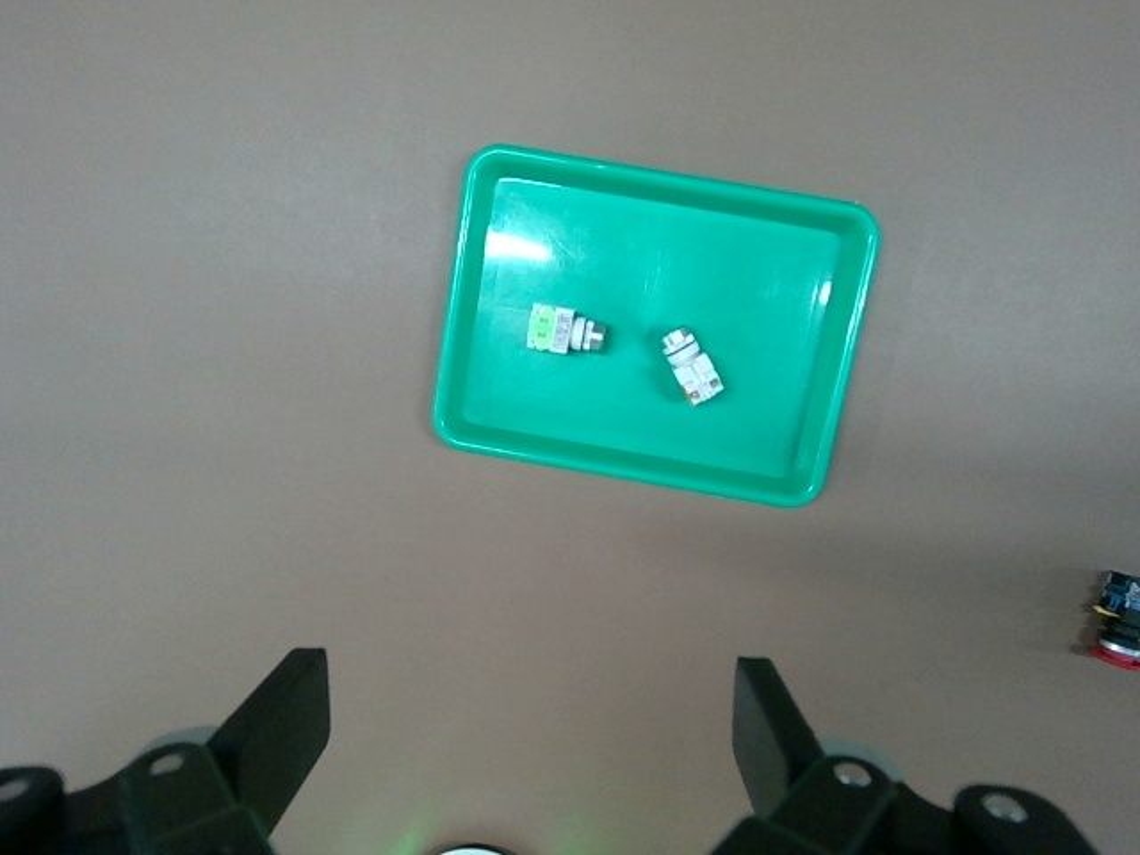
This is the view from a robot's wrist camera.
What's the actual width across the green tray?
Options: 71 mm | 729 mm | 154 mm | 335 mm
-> 335 mm
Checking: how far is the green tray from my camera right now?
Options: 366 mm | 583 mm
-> 583 mm
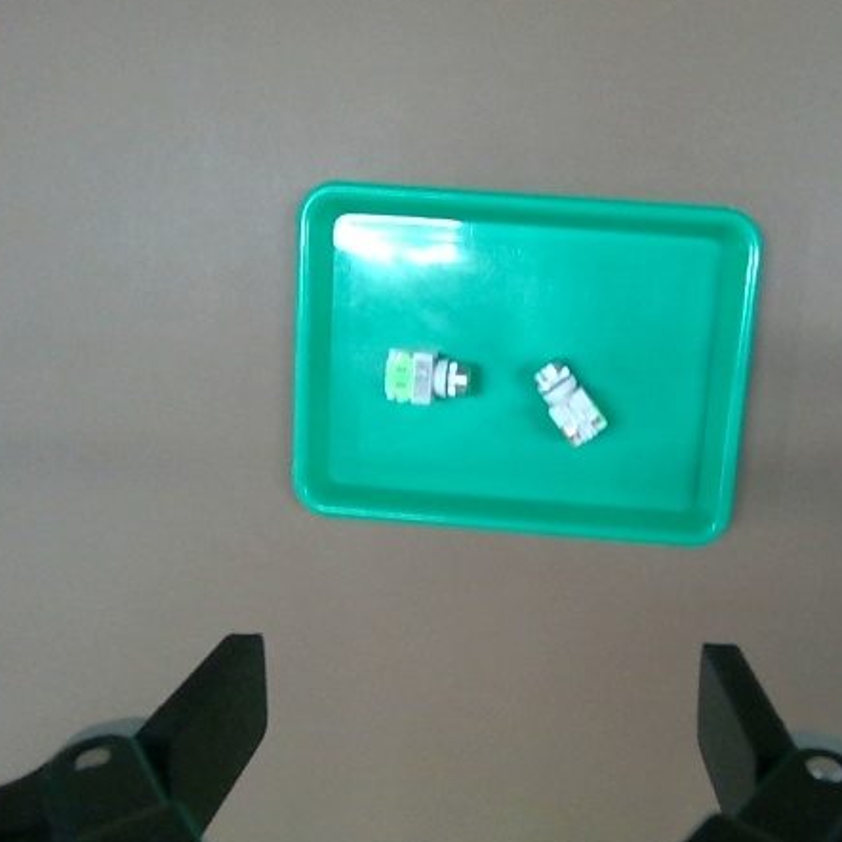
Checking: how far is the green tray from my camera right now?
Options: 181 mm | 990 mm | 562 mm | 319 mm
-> 562 mm
